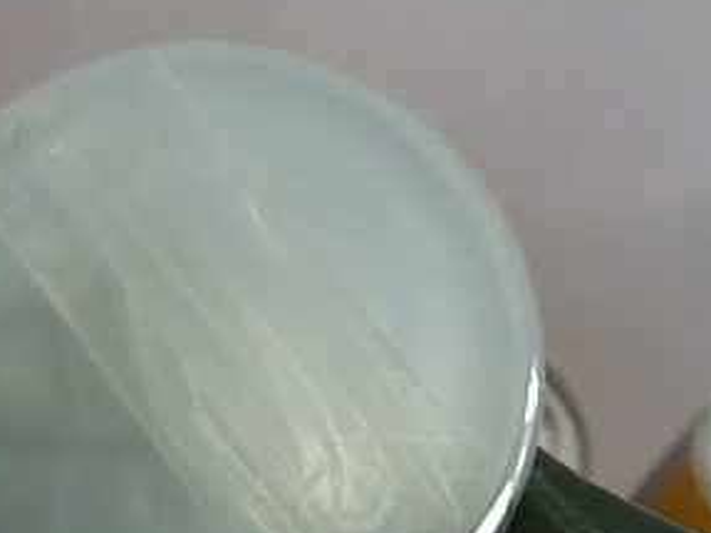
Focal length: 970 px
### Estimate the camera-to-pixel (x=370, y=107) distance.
Its depth is about 11.8 centimeters.

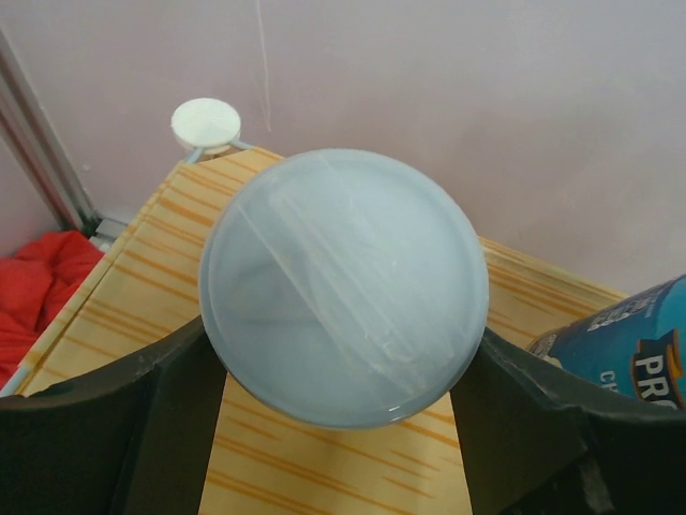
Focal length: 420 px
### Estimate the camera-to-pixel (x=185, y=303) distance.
Its depth is about 17.7 centimeters.

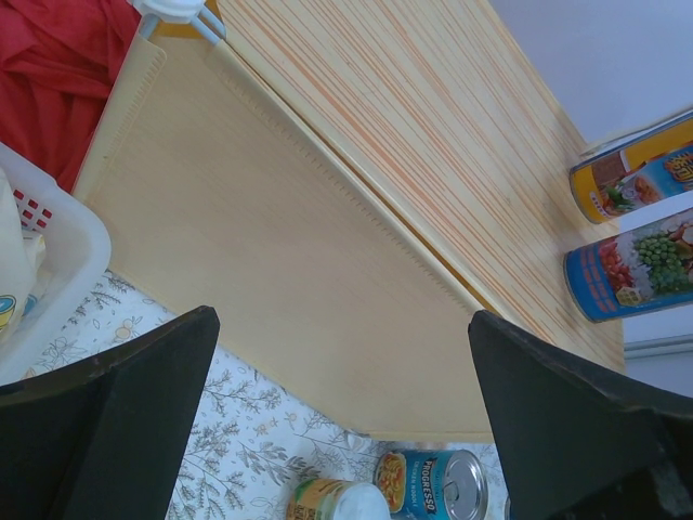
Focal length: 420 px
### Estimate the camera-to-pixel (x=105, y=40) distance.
Its depth is about 42.3 centimeters.

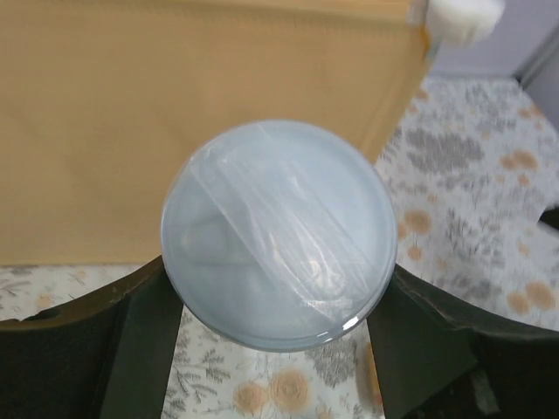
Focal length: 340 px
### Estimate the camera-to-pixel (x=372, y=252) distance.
Its depth is about 10.7 centimeters.

